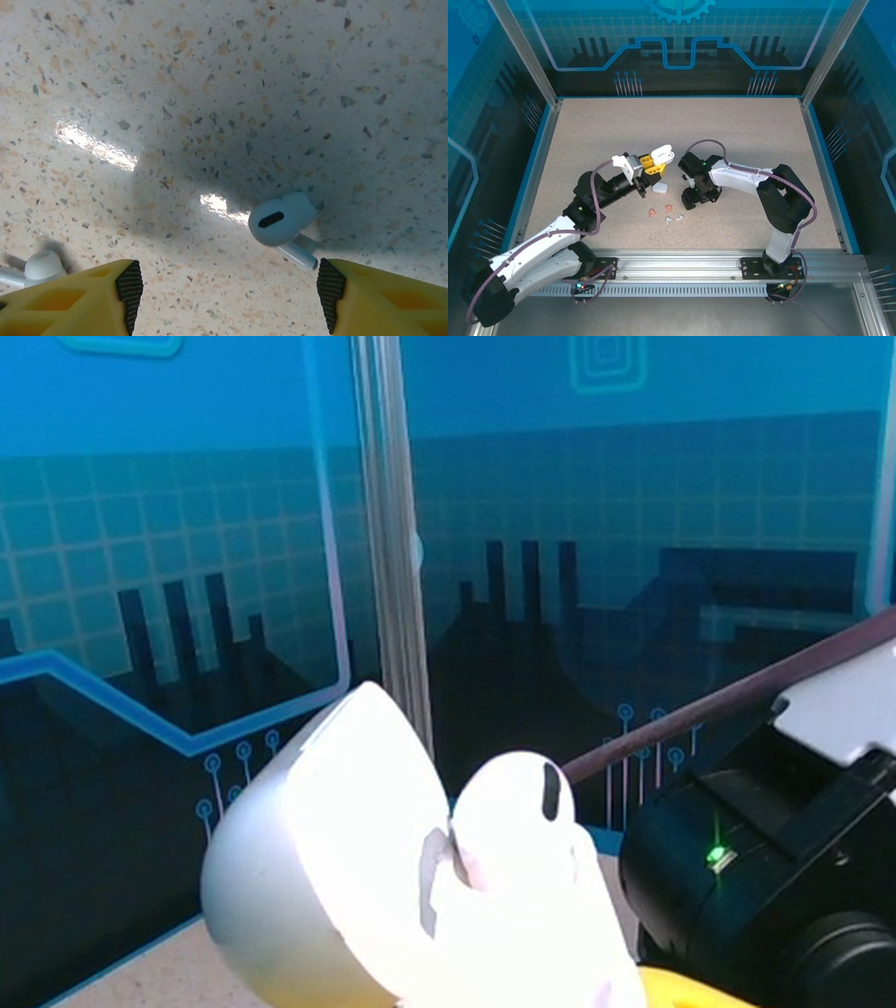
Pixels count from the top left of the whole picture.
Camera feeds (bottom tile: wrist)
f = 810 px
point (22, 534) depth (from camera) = 623 mm
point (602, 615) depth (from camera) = 804 mm
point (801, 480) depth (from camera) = 665 mm
